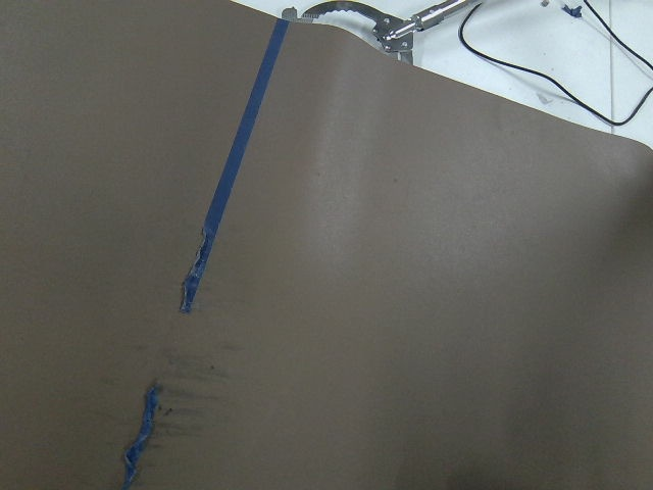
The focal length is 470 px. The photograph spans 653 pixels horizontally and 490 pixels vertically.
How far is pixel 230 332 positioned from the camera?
0.303 meters

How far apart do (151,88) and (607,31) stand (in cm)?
62.1

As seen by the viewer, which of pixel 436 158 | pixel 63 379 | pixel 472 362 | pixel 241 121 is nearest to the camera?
pixel 63 379

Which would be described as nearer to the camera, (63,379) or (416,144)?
(63,379)

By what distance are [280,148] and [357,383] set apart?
7.00 inches

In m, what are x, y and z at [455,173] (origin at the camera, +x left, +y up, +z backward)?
(-0.104, 0.060, -0.383)

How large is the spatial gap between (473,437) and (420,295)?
0.327ft

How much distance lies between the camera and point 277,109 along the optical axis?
36.6 centimetres

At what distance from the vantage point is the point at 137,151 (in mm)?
330

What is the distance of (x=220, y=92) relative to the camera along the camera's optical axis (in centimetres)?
36.0

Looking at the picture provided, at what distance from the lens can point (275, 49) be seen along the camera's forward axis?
38.5 centimetres

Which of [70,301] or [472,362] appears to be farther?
[472,362]

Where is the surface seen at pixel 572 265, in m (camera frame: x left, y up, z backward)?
(-0.196, -0.014, -0.378)

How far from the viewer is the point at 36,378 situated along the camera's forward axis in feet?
0.889

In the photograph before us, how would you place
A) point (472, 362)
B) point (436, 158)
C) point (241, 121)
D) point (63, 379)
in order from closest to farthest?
point (63, 379)
point (472, 362)
point (241, 121)
point (436, 158)

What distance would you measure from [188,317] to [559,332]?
268mm

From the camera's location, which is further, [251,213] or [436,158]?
[436,158]

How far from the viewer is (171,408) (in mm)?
281

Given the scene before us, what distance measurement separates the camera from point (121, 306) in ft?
0.964

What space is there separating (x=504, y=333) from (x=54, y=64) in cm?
37.7

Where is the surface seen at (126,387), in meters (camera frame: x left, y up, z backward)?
(0.118, -0.082, -0.279)

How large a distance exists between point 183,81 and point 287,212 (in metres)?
0.129

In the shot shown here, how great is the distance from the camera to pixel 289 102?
37.1 cm
